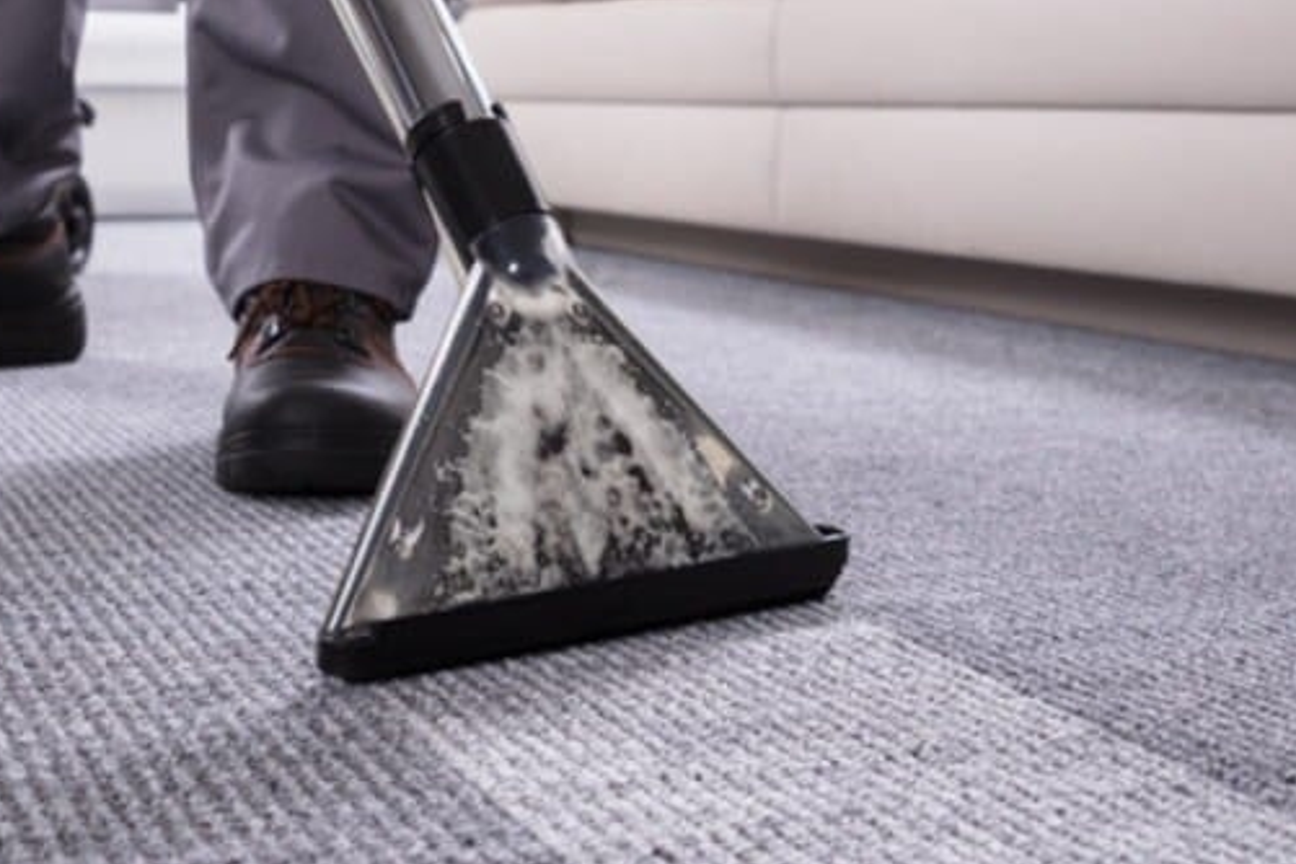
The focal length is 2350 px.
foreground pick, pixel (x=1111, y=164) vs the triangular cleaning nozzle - the triangular cleaning nozzle
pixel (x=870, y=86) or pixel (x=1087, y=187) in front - pixel (x=1087, y=187)
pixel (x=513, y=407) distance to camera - 1.1 m
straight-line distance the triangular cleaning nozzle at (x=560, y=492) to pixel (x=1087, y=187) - 1.1 m
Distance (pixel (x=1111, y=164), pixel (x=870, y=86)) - 0.4 m
